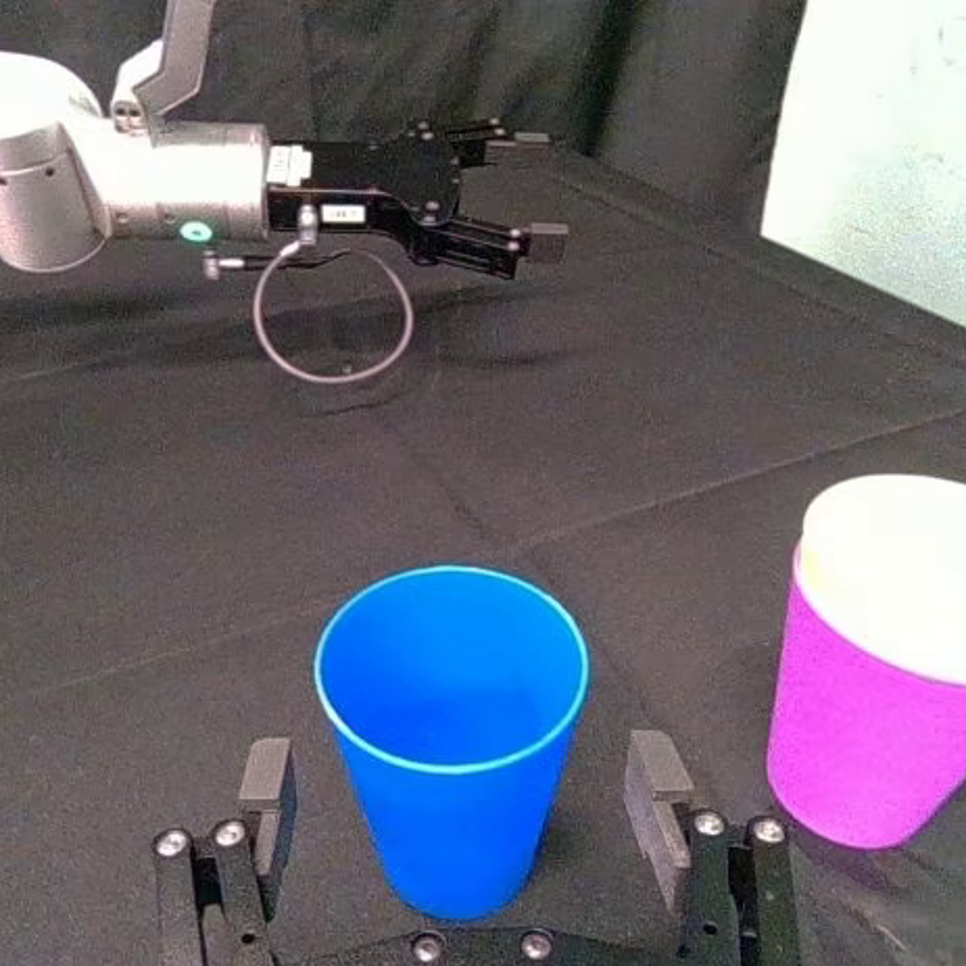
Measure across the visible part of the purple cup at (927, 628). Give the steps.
True span ≈ 10.3 cm
Edge pixels: (897, 846), (948, 480)
Span in the image = √((948 − 897)² + (846 − 480)²) = 370 px
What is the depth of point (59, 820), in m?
0.253
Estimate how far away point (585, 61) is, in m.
0.816
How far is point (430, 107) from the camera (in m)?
0.803
